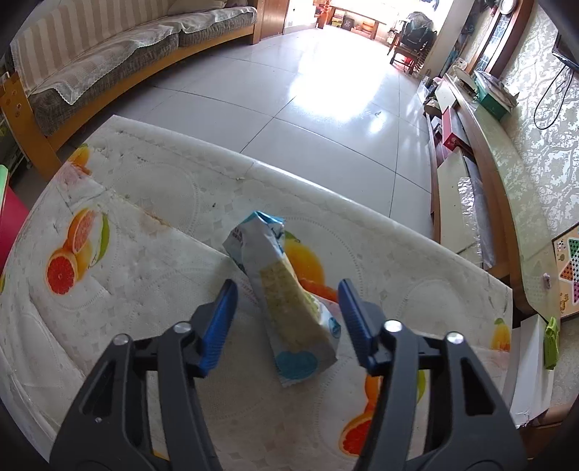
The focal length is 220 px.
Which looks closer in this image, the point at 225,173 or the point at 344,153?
the point at 225,173

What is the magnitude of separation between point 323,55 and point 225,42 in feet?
2.908

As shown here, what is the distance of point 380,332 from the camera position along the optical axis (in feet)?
0.242

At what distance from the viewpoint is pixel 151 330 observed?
10.1 cm

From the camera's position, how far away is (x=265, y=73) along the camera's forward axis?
1142 millimetres

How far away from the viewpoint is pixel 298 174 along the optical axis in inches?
29.84

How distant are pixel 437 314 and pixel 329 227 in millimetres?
110

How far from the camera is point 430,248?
0.521ft

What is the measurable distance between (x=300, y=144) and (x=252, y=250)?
0.813 metres

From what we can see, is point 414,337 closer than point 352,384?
Yes

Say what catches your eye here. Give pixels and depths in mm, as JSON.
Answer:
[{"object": "snack wrapper", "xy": [285, 300], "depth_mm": 100}]

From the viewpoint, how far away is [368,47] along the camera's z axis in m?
2.186

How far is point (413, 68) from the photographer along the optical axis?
182.9cm

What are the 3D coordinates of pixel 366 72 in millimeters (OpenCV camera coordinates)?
(682, -1337, 1498)

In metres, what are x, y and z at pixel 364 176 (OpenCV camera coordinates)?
(0.299, -0.196, 0.819)

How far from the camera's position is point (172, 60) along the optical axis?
857 mm

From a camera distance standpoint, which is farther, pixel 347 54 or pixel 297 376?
pixel 347 54

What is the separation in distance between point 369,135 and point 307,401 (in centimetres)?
110.5
